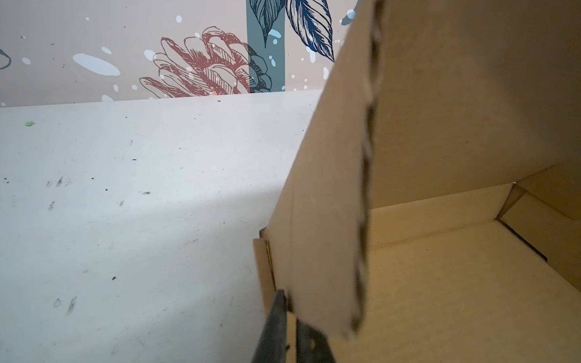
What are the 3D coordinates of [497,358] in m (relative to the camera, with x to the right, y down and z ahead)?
(0.144, 0.114, 0.164)

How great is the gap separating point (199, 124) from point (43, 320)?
27.6 centimetres

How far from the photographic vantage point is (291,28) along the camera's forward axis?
487mm

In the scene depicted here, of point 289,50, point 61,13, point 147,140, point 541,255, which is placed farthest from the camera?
point 289,50

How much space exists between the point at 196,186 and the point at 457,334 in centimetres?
27.3

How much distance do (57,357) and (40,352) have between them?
0.013 meters

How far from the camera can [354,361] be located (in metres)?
0.162

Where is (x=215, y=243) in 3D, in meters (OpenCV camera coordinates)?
(-0.069, 0.053, 0.213)

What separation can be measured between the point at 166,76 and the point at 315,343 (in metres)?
0.522

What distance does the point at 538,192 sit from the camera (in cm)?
21.6

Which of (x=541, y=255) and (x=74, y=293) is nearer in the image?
(x=74, y=293)

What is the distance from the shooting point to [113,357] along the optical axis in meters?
0.148

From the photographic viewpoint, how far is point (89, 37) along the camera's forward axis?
376mm

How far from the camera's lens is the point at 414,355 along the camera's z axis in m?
0.166

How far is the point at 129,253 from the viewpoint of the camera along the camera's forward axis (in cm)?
19.9

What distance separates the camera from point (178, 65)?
0.447 m

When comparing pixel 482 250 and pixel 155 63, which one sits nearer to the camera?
pixel 482 250

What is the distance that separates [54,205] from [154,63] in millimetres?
314

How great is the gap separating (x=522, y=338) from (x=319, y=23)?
56.6 centimetres

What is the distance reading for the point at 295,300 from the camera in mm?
84

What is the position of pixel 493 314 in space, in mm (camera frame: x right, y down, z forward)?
(163, 100, 188)

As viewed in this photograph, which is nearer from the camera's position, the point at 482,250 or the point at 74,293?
the point at 74,293

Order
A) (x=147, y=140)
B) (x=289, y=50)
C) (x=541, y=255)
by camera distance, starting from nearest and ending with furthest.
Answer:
(x=541, y=255) → (x=147, y=140) → (x=289, y=50)
